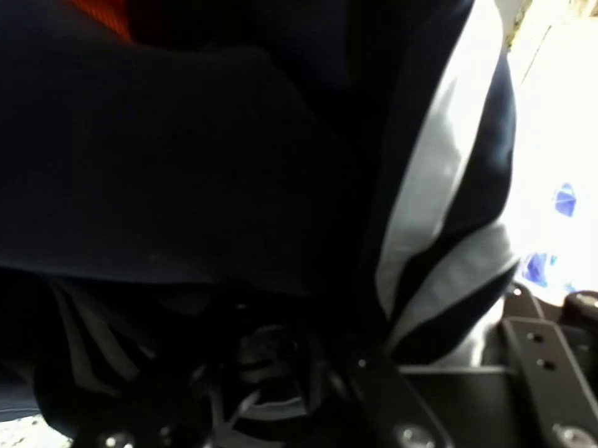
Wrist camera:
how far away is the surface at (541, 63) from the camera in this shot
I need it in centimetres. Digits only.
56.2
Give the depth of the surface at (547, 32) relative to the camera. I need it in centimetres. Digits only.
56.6
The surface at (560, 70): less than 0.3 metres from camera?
nope
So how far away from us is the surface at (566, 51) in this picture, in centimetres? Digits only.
54.5
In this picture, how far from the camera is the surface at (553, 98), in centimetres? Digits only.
54.4
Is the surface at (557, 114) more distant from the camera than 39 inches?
nope
